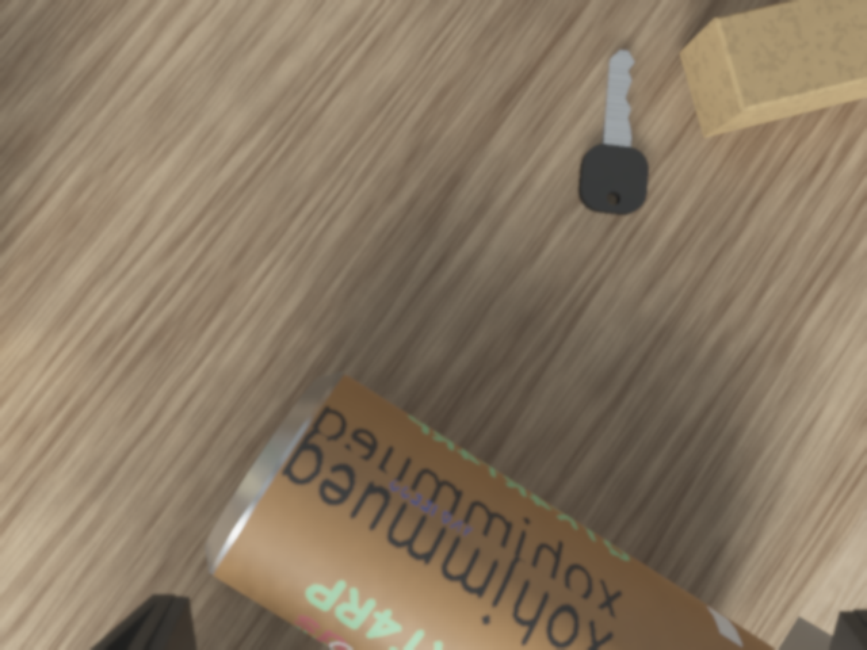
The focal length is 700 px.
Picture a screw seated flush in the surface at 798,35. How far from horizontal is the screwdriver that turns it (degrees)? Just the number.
90
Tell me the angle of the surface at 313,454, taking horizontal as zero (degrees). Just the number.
23
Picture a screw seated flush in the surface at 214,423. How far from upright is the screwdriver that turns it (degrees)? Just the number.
0
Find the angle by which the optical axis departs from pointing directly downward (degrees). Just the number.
6
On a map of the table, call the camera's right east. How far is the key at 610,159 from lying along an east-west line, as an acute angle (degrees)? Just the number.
85
